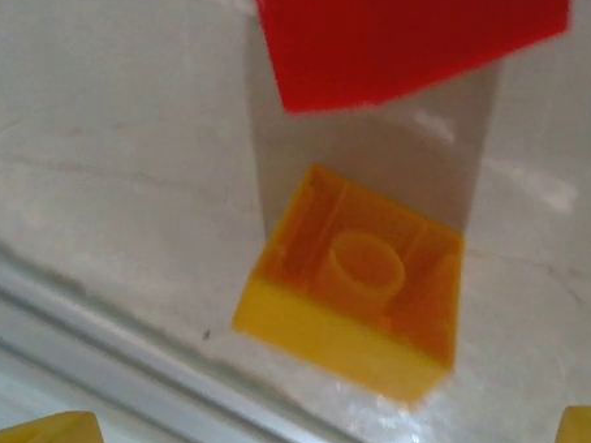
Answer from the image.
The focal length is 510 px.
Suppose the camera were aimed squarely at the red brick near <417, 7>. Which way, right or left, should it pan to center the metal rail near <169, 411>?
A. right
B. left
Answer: B. left
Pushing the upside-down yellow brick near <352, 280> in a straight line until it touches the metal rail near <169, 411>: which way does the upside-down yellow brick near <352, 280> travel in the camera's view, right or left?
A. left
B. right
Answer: A. left
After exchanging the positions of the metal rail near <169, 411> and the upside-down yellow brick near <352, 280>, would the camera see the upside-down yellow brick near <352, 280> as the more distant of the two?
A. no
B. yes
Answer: B. yes
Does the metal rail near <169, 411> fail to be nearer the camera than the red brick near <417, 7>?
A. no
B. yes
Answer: B. yes
